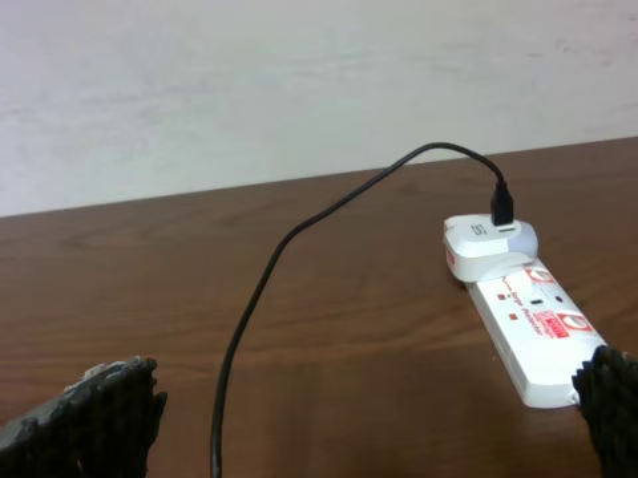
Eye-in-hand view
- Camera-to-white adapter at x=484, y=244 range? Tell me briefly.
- Around 33.6cm.
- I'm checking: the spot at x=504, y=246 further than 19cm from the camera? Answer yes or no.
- yes
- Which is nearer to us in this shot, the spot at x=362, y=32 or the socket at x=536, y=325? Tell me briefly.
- I'd say the socket at x=536, y=325.
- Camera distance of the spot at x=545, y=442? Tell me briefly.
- 23.9cm, roughly.
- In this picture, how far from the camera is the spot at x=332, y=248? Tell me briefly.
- The camera is 45.1cm from the spot at x=332, y=248.
